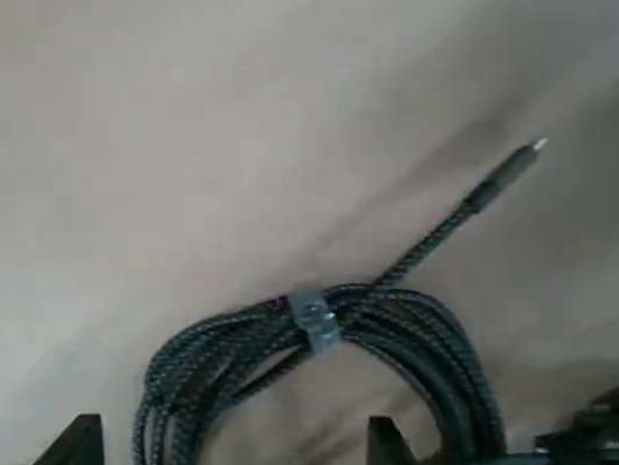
What's the vertical misalignment between the gripper heading and the grey clip near (313, 315), seen in the wrist cam? Answer: Seen from the wrist camera, the grey clip near (313, 315) sits off the gripper axis vertically, at 1.4 in up.
How far ahead along the tool axis is the grey clip near (313, 315) from the TCP? Answer: The fingertips would come level with the grey clip near (313, 315) after a forward move of 0.6 in.
Should the jaws be shifted right to match up with the grey clip near (313, 315)? Answer: yep
